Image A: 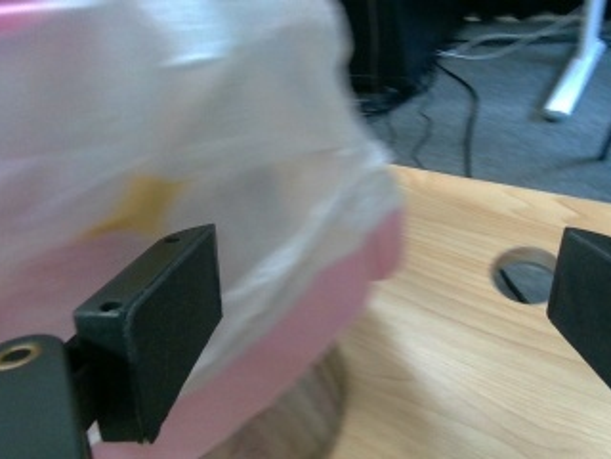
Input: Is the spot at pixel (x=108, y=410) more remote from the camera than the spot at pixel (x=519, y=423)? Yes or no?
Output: No
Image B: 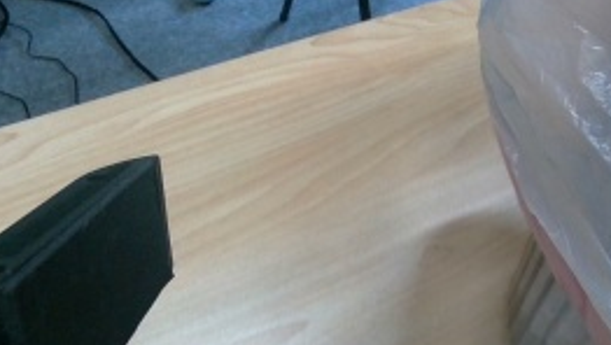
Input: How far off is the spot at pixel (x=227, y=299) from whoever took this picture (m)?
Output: 0.26 m
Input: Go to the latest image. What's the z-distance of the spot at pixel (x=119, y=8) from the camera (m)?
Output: 1.45 m
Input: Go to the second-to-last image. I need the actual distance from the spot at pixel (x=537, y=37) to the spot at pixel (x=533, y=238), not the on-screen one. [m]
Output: 1.74 m
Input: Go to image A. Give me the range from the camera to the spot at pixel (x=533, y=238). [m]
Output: 0.30 m
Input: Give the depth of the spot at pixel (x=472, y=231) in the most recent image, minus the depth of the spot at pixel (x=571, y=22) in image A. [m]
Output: -1.29 m
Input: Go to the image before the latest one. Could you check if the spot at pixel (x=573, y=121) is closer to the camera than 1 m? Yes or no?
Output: No
